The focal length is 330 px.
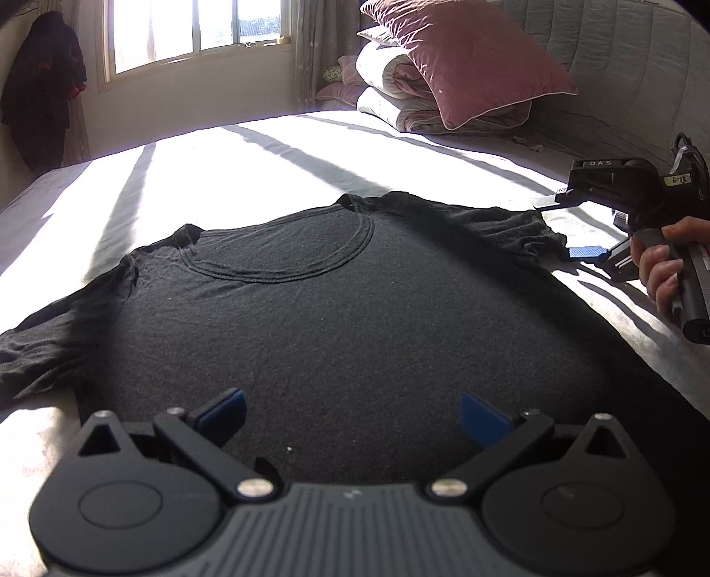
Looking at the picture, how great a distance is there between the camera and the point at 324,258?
29.0cm

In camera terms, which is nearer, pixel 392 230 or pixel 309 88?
pixel 392 230

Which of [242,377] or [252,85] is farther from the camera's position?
[252,85]

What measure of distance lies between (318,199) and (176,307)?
0.813 ft

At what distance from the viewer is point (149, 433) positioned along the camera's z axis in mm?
78

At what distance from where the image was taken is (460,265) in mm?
282

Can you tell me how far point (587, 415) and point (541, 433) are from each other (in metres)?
0.125

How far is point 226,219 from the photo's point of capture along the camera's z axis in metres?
0.372

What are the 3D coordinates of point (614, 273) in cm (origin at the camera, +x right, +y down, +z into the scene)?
(26.9, -4.2, 26.1)

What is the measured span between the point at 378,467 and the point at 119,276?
29.1cm

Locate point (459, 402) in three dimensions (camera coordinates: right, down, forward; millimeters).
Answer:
(59, 49, 172)

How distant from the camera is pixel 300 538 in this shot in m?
0.047

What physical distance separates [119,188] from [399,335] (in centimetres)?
70.1

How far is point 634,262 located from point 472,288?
0.186 meters

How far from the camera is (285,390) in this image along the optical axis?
0.179 meters

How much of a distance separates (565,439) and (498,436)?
26 millimetres

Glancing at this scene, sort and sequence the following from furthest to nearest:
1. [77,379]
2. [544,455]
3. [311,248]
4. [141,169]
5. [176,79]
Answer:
[176,79] > [141,169] > [311,248] > [77,379] > [544,455]

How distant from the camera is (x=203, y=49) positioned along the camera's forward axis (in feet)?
5.333

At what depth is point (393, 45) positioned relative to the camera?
0.870m

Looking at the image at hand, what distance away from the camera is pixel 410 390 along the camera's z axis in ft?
0.589

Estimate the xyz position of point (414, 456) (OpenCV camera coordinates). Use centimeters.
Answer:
(3.0, 6.8, 14.8)

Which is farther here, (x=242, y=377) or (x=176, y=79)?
(x=176, y=79)

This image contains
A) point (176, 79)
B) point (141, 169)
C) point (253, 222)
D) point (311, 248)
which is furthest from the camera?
point (176, 79)
